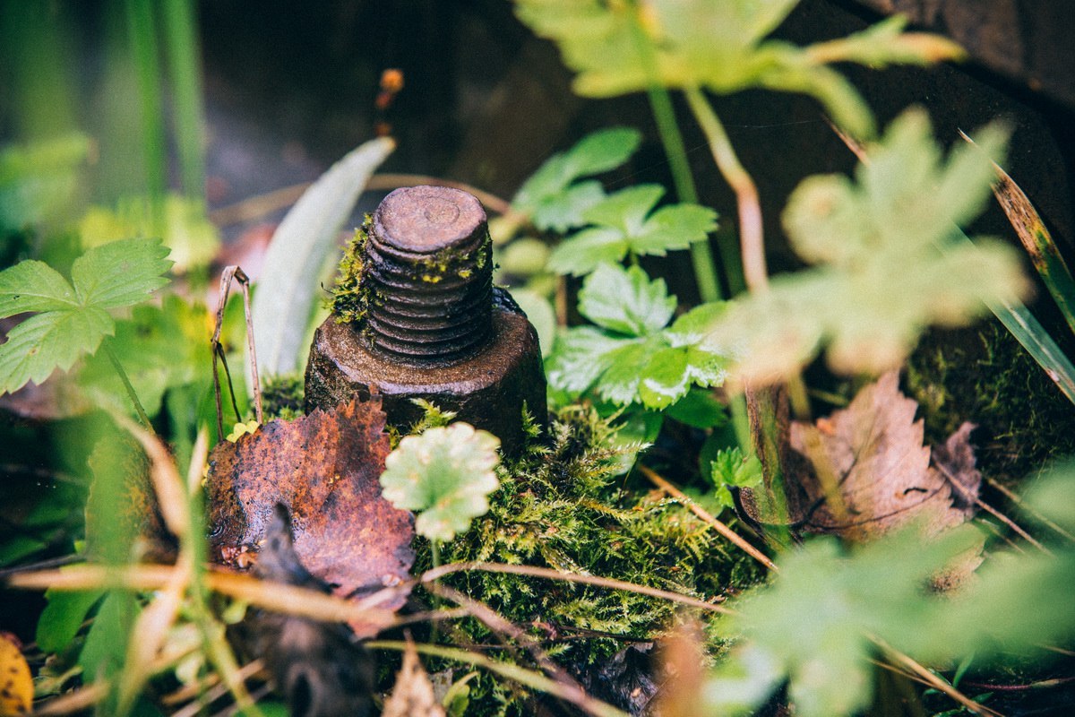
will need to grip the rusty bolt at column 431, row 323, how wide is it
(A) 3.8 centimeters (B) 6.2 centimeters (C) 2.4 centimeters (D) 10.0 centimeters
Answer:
B
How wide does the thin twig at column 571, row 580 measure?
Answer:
0.2 centimeters
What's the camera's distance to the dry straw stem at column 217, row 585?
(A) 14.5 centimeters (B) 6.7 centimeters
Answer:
A
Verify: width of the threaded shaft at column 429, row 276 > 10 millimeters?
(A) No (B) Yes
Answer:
B
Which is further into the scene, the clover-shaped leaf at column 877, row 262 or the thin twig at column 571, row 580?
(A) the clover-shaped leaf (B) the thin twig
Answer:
B
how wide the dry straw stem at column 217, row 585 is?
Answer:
0.4 centimeters
